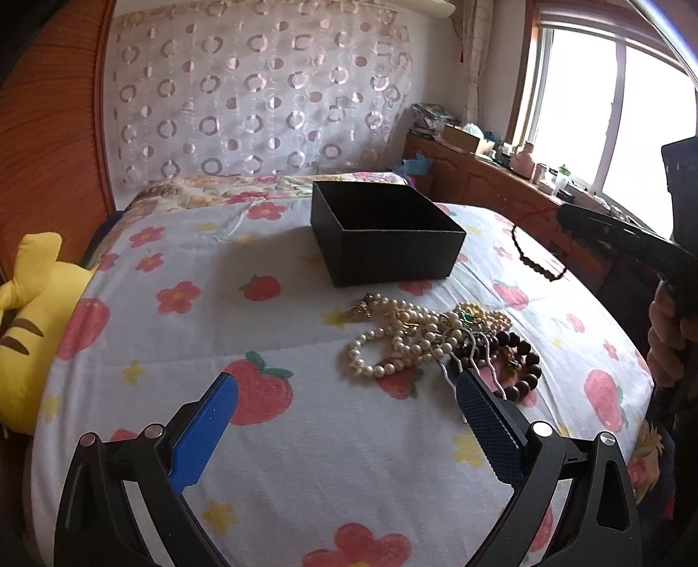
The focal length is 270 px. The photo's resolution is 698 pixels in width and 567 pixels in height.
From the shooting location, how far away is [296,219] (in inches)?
13.37

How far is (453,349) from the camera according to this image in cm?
18.4

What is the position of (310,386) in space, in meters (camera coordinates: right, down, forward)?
(-0.024, 0.065, 0.162)

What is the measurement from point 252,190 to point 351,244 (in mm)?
1082

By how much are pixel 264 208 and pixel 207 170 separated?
1799 mm

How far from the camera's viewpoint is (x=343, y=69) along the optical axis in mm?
1548

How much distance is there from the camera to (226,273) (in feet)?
0.781

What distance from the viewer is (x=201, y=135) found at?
1519 millimetres

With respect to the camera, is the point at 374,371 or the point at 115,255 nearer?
the point at 374,371

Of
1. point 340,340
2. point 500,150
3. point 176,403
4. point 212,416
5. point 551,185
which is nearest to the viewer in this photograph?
point 212,416

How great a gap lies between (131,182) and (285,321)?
2.176 meters

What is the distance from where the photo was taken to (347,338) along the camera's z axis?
0.649ft

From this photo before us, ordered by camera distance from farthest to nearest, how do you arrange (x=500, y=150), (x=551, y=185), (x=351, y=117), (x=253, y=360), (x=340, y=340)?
(x=351, y=117) → (x=500, y=150) → (x=551, y=185) → (x=340, y=340) → (x=253, y=360)

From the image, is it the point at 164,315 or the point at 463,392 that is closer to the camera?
the point at 463,392

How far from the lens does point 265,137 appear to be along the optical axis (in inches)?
67.91

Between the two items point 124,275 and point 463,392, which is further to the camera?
point 124,275

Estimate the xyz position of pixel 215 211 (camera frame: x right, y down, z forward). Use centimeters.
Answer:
(-18.9, -10.5, 34.4)

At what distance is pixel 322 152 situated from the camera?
195.0cm

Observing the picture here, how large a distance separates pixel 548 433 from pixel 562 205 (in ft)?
0.519

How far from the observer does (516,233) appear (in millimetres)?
433

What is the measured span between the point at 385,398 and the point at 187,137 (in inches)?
82.33

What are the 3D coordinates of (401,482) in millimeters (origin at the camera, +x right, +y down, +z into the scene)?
(29, 108, 117)

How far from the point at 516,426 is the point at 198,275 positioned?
0.860 ft
